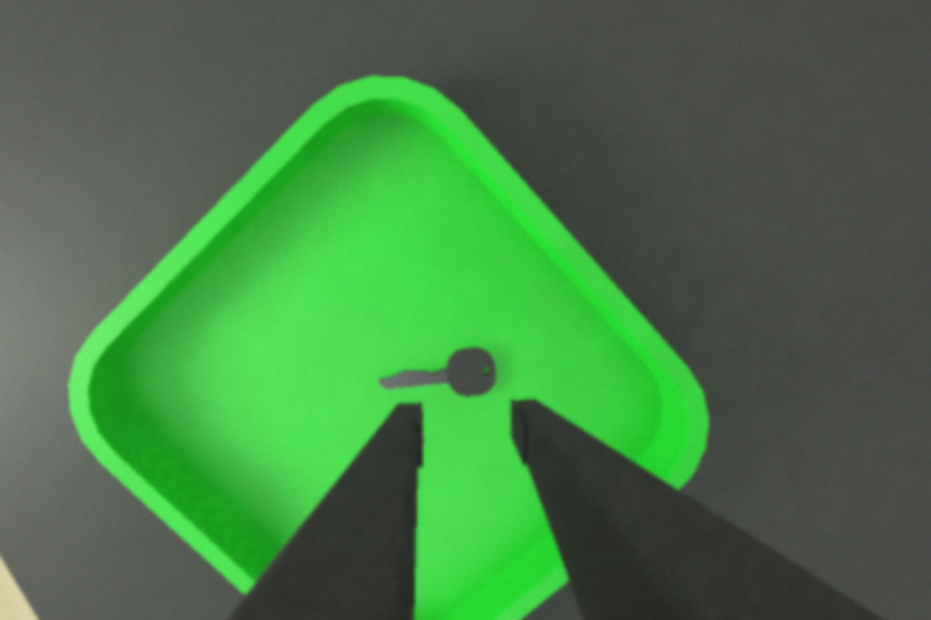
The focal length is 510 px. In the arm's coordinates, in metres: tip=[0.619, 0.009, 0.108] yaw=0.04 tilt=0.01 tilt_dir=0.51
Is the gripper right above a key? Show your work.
Key: pixel (454, 374)
Where the gripper would land: (452, 362)
Error right in the picture ~ 0.001 m
Error up in the picture ~ -0.005 m
Picture right, in the arm's axes = (cos(yaw), sin(yaw)) = (cos(0.04), sin(0.04)) = (0.999, 0.040)
Picture up, in the arm's axes = (-sin(yaw), cos(yaw)) = (-0.040, 0.999)
Move = error right * picture right + error up * picture up = 0.001 * (0.999, 0.040) + (-0.005) * (-0.040, 0.999) = (0.001, -0.005) m
Target = tip + move = (0.619, 0.009) + (0.001, -0.005) = (0.620, 0.004) m
Distance to move = sqrt(0.001**2 + (-0.005)**2) = 0.005 m
Lined up (within 0.02 m)? 0.005 < 0.02, so yes
